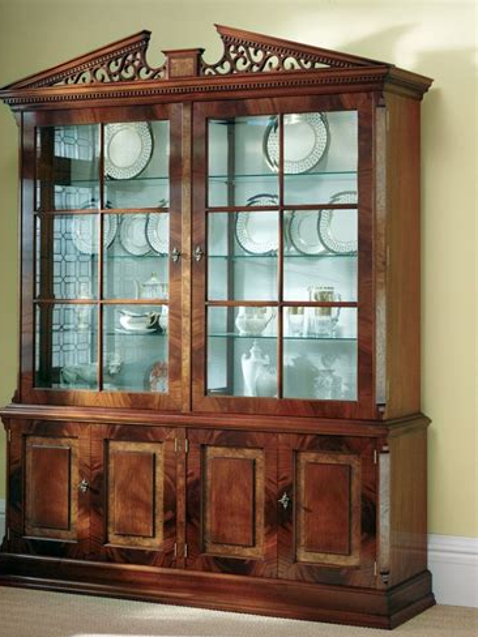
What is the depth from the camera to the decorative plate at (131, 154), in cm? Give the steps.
Edges: (128, 122), (128, 180)
Actual span across the line of sight ≈ 22.7 cm
Apparent span = 180 − 122 = 58 px
Focal length ≈ 1200 px
Depth = focal length × actual span / apparent span = 1200 × 22.7 / 58 = 469.7 cm
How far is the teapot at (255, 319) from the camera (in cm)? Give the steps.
Edges: (235, 317), (274, 317)
Actual span across the line of sight ≈ 14.7 cm
Apparent span = 274 − 235 = 39 px
Depth = focal length × actual span / apparent span = 1200 × 14.7 / 39 = 452.3 cm
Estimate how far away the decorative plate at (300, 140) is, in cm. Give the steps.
Edges: (262, 143), (329, 143)
Actual span across the line of sight ≈ 24.7 cm
Apparent span = 329 − 262 = 67 px
Depth = focal length × actual span / apparent span = 1200 × 24.7 / 67 = 442.4 cm
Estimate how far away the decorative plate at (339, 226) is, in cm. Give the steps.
Edges: (337, 192), (337, 254)
Actual span across the line of sight ≈ 22.9 cm
Apparent span = 254 − 192 = 62 px
Depth = focal length × actual span / apparent span = 1200 × 22.9 / 62 = 443.2 cm
